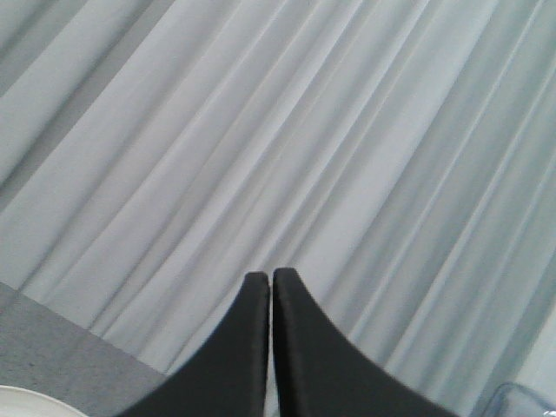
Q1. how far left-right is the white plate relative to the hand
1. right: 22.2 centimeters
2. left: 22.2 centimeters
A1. 2

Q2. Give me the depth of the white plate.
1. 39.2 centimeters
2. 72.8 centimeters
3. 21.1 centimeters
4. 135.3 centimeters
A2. 1

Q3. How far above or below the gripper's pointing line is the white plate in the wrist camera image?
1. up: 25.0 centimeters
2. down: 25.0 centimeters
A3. 2

